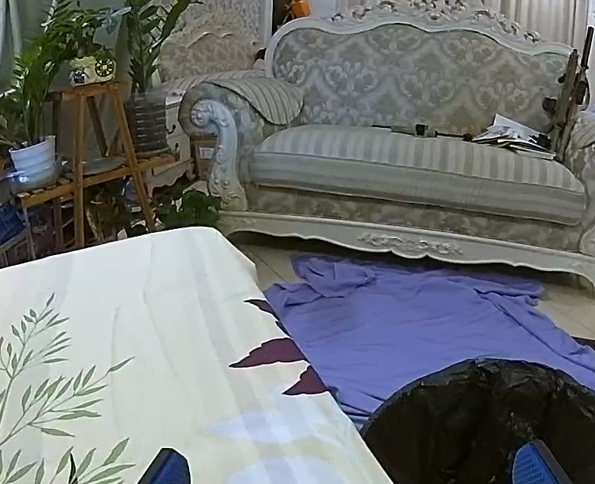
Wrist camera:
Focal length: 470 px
Taking depth into account, pixel (259, 57) and pixel (110, 367) are 434 centimetres apart.
Of pixel (317, 418) and pixel (259, 57), the more distant from the viewpoint is pixel (259, 57).
The camera is separated from pixel (62, 385) by 28 centimetres.
The distance separating pixel (368, 171) and pixel (23, 383) is roughly 149 centimetres.
Relative to the camera, pixel (23, 383) sits at a depth of 28 centimetres.
Measured from the camera, the closer of pixel (80, 462) and pixel (368, 171) is pixel (80, 462).
The depth of pixel (110, 367) is 29 centimetres.
